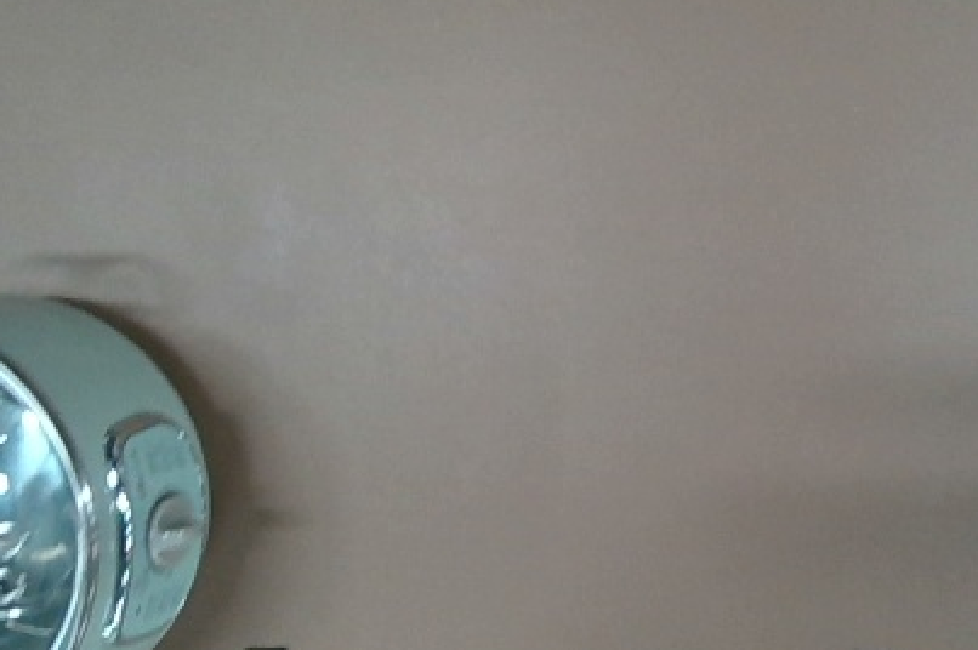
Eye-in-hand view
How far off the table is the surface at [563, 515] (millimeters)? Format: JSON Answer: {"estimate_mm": 0}
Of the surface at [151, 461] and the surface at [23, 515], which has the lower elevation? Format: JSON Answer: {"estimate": "surface at [23, 515]"}
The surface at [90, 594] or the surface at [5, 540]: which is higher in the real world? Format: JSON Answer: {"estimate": "surface at [90, 594]"}
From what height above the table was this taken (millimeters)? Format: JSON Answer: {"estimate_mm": 575}
